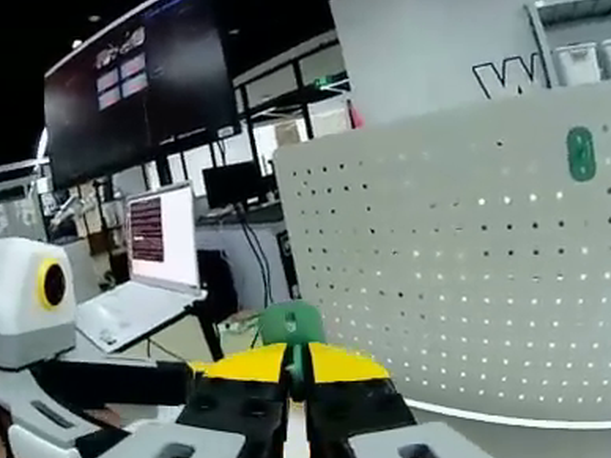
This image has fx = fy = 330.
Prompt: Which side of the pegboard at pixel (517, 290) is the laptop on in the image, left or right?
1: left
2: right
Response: 1

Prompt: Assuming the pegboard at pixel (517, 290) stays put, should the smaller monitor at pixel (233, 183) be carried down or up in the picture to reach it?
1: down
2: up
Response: 1

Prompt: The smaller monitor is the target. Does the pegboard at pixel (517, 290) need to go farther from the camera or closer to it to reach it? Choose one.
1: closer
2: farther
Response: 2

